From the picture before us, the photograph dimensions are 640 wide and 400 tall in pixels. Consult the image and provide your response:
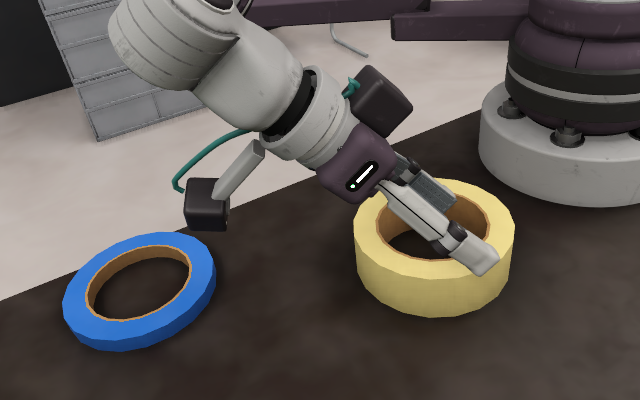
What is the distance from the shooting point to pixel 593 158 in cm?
39.7

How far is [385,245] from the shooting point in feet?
1.18

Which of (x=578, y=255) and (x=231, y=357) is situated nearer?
(x=231, y=357)

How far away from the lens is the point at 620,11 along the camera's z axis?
358 mm

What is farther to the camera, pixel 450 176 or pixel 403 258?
pixel 450 176

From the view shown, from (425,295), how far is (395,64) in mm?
2569

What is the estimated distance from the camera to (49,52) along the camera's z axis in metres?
2.88

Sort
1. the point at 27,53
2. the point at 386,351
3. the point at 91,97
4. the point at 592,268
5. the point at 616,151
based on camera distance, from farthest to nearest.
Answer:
the point at 27,53, the point at 91,97, the point at 616,151, the point at 592,268, the point at 386,351

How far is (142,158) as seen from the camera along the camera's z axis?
2.27 meters

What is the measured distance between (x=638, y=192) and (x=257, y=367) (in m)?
0.32

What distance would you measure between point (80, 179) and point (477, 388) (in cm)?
217.9

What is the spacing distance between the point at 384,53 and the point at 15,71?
2.01 meters

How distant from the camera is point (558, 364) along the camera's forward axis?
31.3 cm

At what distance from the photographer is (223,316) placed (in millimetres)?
373

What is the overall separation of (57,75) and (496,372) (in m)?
3.18

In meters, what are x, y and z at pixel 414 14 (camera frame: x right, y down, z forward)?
(0.083, -0.164, 0.464)

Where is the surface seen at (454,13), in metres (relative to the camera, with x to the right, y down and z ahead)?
(0.116, -0.161, 0.455)

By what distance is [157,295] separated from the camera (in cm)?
39.7

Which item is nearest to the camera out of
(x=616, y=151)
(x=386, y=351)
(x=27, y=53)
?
(x=386, y=351)

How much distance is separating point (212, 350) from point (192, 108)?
2350mm

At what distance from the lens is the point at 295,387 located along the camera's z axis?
1.051 feet

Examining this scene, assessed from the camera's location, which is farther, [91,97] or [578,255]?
[91,97]

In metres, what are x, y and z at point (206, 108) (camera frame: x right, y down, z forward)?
(-0.560, -0.451, 2.596)
